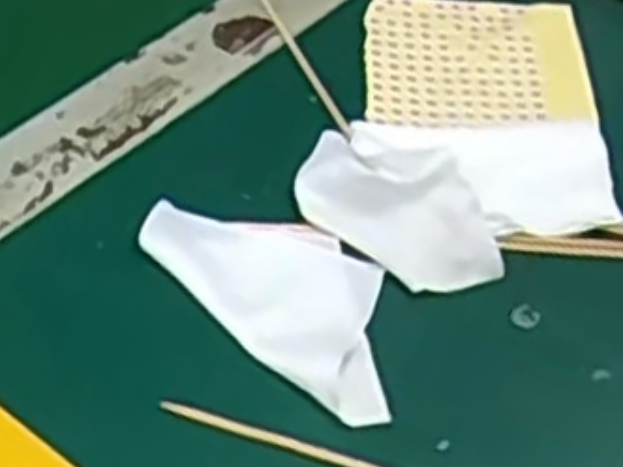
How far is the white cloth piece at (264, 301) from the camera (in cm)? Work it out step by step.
Edges: (138, 234), (391, 419)
True size ≈ 10.2 cm
Size in the image = √((391 - 138)² + (419 - 234)²) = 313 px
Focal length ≈ 1240 px
Distance = focal length · true size / size in the image = 1240 · 10.2 / 313 = 40.4 cm
